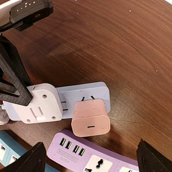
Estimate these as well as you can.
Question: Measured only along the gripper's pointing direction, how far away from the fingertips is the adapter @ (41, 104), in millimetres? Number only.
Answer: 59

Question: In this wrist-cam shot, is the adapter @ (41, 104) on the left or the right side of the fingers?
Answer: left

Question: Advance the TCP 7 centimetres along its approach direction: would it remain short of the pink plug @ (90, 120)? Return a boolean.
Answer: False

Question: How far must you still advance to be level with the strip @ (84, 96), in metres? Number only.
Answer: 0.082

